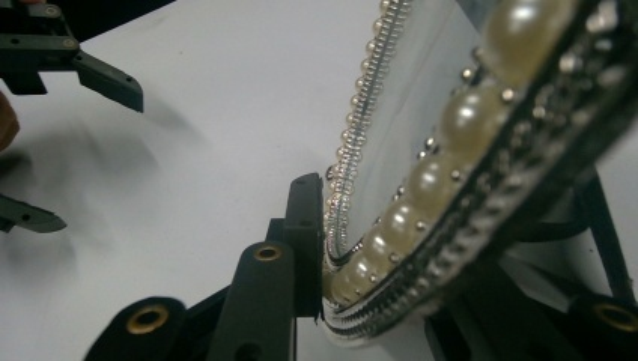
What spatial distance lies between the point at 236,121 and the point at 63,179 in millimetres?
124

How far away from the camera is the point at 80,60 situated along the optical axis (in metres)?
0.193

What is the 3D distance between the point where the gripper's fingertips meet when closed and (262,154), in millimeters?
102

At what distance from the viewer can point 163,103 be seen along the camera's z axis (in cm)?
26.1

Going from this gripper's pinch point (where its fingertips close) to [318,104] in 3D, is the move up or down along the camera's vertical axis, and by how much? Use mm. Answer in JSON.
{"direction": "up", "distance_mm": 58}

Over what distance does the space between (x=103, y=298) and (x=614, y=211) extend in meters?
0.235

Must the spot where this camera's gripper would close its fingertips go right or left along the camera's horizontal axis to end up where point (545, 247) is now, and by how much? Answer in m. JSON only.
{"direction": "right", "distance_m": 0.078}

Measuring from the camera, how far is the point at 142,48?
335 millimetres

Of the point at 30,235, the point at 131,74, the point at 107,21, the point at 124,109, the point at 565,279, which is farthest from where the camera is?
the point at 107,21

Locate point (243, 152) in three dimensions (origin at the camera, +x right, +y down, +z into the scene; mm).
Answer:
(-47, -17, 206)

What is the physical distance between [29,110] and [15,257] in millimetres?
177

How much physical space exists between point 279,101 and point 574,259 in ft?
0.617

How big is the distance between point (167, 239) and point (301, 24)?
0.232 meters

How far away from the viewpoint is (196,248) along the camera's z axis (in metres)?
0.165

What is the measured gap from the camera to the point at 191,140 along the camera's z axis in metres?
0.223

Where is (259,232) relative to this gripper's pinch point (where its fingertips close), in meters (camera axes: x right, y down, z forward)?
(-0.038, 0.020, 0.052)

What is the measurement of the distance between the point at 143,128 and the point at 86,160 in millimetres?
44

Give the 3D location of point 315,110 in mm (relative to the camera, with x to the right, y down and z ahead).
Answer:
(-2, -47, 220)

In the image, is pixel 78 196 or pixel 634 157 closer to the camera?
pixel 634 157

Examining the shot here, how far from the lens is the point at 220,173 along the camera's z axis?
197 mm

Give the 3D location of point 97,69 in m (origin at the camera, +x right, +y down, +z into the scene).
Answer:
(-0.133, -0.066, 0.194)

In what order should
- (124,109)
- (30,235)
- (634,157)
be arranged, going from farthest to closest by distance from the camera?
1. (124,109)
2. (30,235)
3. (634,157)

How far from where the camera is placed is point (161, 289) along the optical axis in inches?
6.04

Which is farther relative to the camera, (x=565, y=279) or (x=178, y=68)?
(x=178, y=68)

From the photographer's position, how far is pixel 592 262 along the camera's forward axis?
0.117 m

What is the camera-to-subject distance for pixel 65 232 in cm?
18.9

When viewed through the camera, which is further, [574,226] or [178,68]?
[178,68]
